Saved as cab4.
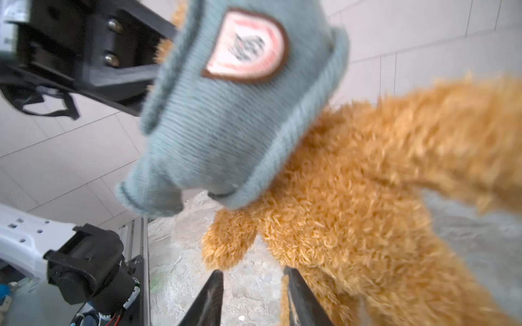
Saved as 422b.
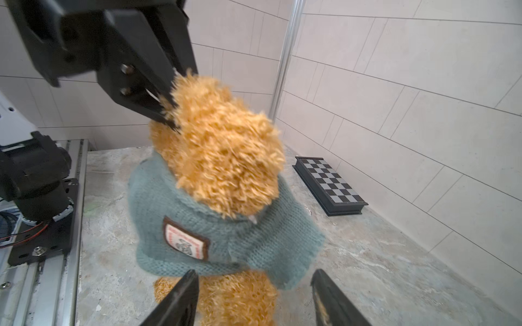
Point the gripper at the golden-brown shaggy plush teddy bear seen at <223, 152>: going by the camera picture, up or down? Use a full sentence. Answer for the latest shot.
To aim directly at the golden-brown shaggy plush teddy bear seen at <223, 152>, the end effector must shift, in its own camera frame, up.
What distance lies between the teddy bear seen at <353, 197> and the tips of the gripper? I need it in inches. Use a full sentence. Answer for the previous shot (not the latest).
The straight-line distance between the gripper tips and the teddy bear seen at <353, 197> is 2.6 inches.
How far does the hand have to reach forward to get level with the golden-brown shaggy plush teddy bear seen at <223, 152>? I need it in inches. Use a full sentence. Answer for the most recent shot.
The remaining forward travel before the fingers are even with the golden-brown shaggy plush teddy bear seen at <223, 152> is 0.8 inches.
